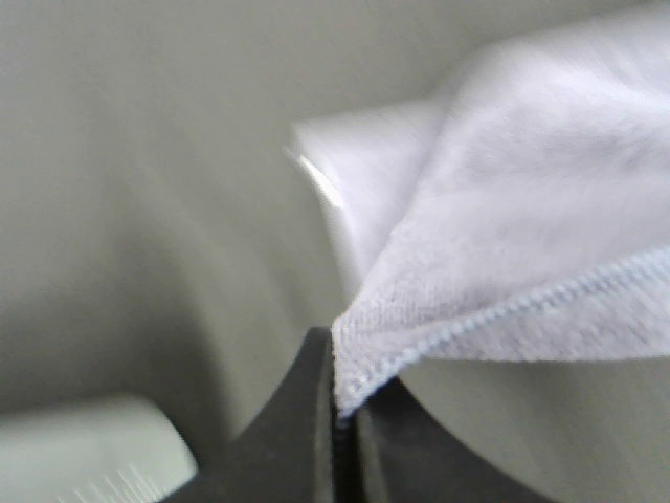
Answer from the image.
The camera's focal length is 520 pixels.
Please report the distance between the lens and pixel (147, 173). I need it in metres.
The distance from the camera to pixel (147, 173) is 0.352 m.
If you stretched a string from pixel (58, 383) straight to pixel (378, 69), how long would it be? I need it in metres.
As the crow flies, pixel (58, 383) to pixel (378, 69) is 0.299 m.
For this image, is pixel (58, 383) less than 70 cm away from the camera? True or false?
True
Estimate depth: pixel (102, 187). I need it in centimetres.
From where the picture was taken, pixel (102, 187) is about 35.9 cm away.
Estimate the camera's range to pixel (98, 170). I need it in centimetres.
The camera sees pixel (98, 170) at a depth of 36.1 cm.
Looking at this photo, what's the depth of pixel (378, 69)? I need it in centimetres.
In camera coordinates, pixel (378, 69) has a depth of 31.3 cm.
